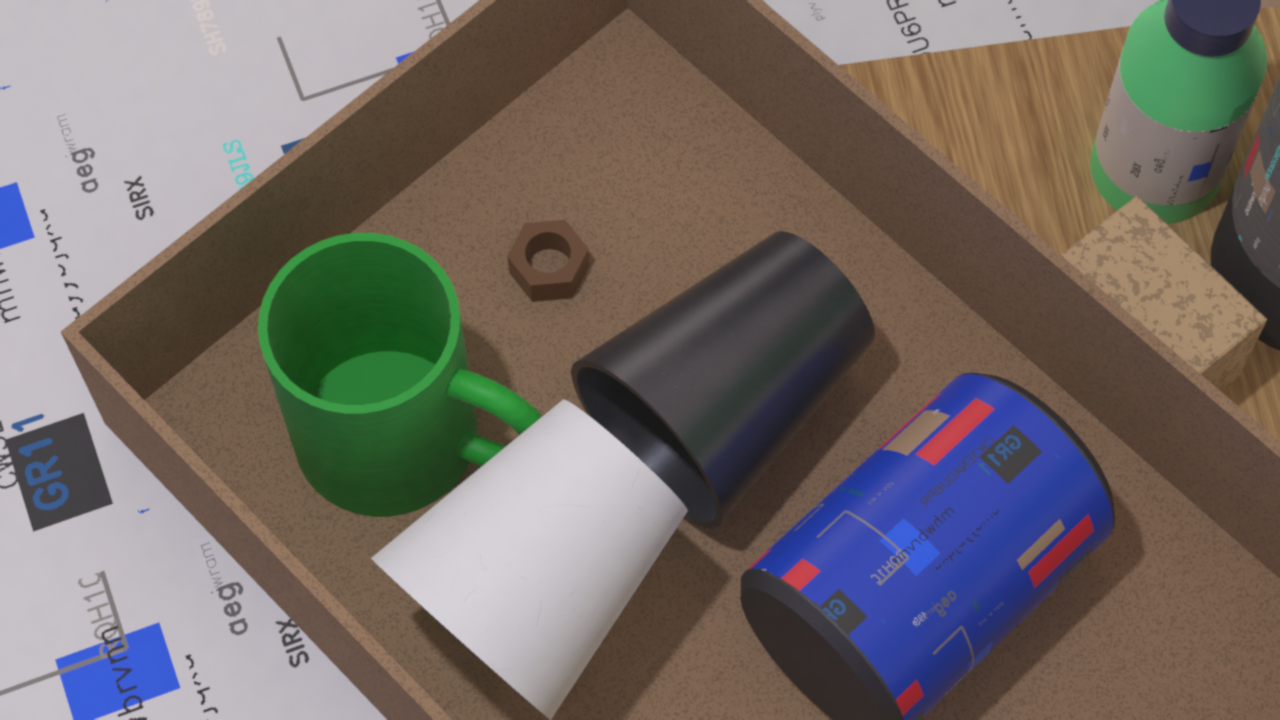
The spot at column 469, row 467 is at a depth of 89.8 cm.
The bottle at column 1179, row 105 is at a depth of 87.0 cm.
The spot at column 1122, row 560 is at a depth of 88.1 cm.
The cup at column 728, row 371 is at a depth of 83.7 cm.
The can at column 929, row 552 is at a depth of 80.5 cm.
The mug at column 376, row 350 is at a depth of 91.2 cm.
